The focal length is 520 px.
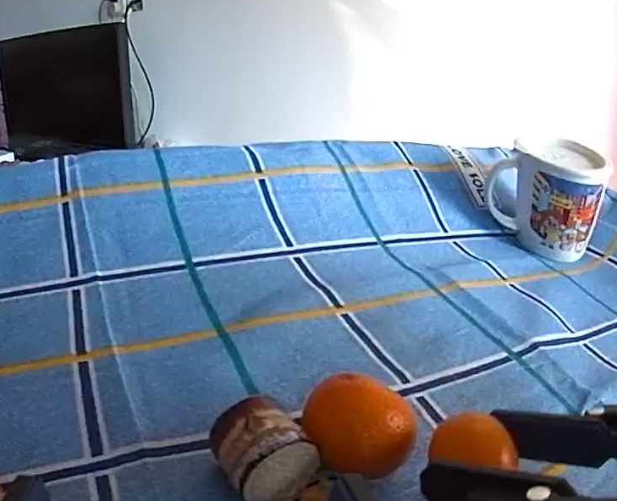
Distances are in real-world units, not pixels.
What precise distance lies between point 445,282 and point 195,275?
175 mm

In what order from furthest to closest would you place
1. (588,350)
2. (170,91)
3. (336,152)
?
(170,91) > (336,152) > (588,350)

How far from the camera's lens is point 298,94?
137.1cm

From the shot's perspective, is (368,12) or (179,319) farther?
(368,12)

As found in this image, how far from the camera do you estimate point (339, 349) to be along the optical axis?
28.1 cm

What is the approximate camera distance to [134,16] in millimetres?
1551

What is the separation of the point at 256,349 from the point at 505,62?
105.7cm

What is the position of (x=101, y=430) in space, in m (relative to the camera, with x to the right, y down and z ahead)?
(-0.088, 0.077, 0.200)

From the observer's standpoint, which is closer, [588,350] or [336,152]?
[588,350]

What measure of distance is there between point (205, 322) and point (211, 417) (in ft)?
0.263

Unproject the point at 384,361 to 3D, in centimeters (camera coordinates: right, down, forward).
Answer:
(4.2, 5.8, 27.4)

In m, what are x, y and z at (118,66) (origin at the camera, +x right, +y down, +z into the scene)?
(-0.535, -0.578, 1.428)

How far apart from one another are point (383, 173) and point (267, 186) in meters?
0.115

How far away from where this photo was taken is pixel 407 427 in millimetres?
189

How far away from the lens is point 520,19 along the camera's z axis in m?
1.012

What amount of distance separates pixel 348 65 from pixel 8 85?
4.445 ft

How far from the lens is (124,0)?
4.989 ft

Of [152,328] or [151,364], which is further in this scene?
[152,328]

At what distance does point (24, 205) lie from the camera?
0.336m

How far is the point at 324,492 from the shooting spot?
0.165 m

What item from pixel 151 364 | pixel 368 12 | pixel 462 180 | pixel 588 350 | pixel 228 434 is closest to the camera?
pixel 228 434

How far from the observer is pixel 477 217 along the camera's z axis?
19.01 inches

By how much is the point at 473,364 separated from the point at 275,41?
125.6 centimetres
